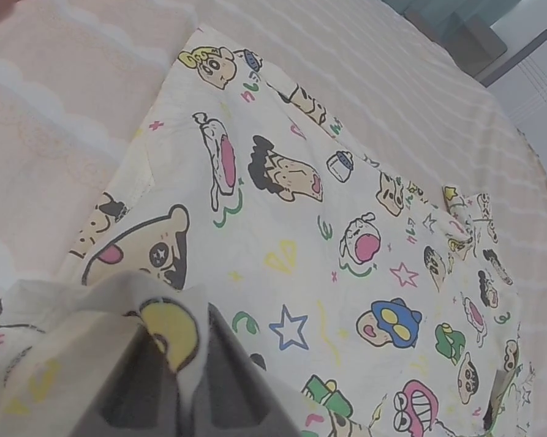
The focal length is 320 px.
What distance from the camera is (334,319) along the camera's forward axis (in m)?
0.199

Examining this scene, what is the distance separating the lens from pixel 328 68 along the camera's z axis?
35.9cm

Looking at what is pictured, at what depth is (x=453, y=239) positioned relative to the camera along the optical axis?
373mm

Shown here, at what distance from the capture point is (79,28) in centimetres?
15.0

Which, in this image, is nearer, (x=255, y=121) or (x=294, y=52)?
(x=255, y=121)

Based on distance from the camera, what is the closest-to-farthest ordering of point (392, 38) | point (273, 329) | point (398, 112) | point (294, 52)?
1. point (273, 329)
2. point (294, 52)
3. point (398, 112)
4. point (392, 38)

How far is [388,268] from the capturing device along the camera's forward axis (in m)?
0.260

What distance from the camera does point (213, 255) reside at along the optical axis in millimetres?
158

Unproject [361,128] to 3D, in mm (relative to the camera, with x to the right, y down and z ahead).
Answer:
(97, -92, 340)

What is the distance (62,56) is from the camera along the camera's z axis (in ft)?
0.449

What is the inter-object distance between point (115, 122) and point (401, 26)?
1.049 metres

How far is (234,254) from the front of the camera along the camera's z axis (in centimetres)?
16.9

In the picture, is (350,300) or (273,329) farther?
(350,300)

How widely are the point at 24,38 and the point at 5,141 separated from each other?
0.236 feet

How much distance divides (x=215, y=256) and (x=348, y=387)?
0.370 ft

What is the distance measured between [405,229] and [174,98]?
0.235 meters

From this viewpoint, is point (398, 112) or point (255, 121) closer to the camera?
point (255, 121)

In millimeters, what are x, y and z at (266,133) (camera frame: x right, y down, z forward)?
(-4, -60, 223)

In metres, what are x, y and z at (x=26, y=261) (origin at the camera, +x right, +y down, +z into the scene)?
(-0.096, 0.022, 0.104)

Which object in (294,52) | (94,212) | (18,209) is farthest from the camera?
(294,52)

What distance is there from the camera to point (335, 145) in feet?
0.899

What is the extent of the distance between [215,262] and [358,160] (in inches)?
7.13

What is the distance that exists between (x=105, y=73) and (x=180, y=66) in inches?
2.12
